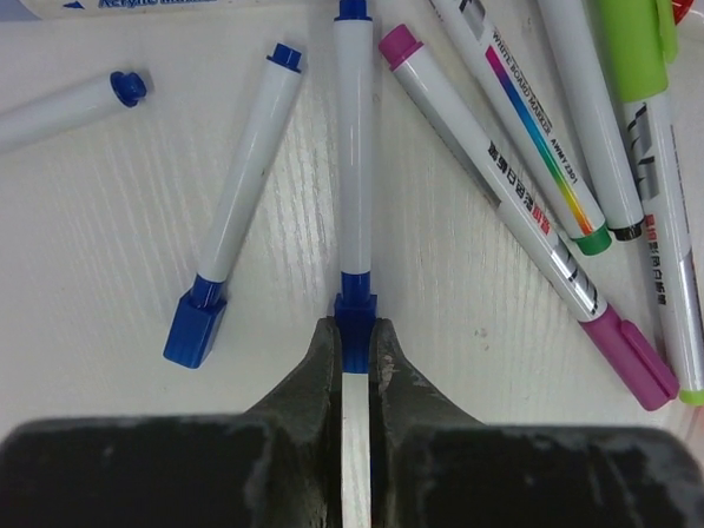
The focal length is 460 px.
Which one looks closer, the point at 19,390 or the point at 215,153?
the point at 215,153

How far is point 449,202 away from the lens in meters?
0.135

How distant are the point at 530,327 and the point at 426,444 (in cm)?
11.9

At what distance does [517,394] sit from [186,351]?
112 mm

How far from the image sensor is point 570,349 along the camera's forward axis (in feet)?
0.485

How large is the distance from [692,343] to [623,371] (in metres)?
0.021

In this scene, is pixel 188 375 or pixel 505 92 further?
pixel 188 375

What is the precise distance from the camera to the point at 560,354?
14.9 cm

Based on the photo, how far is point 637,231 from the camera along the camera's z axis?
126mm

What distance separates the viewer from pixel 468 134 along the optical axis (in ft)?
0.396

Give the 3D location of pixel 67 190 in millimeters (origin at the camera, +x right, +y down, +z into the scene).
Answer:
(-89, -23, 146)

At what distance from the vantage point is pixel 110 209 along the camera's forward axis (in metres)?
0.147

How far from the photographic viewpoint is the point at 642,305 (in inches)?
5.49

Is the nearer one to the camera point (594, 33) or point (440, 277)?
point (594, 33)

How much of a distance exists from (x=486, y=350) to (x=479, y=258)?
0.108 ft

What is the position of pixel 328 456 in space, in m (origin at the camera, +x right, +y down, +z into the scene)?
(-0.004, 0.033, 0.078)

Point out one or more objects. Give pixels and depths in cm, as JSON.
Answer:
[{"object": "table", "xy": [99, 283], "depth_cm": 15.7}, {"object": "vertical blue pen", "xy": [355, 153], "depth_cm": 12.6}, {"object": "magenta pen", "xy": [524, 216], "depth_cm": 12.6}, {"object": "green-capped marker", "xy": [636, 47], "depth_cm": 10.8}, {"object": "slanted blue pen", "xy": [241, 195], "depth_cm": 13.4}]

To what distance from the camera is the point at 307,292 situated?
151 mm
